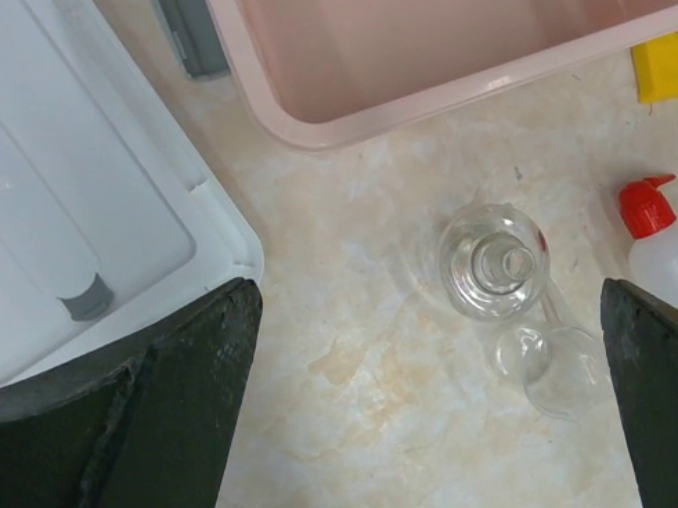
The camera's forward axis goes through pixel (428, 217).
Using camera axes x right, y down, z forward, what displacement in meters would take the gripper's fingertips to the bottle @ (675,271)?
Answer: (0.176, 0.019, 0.274)
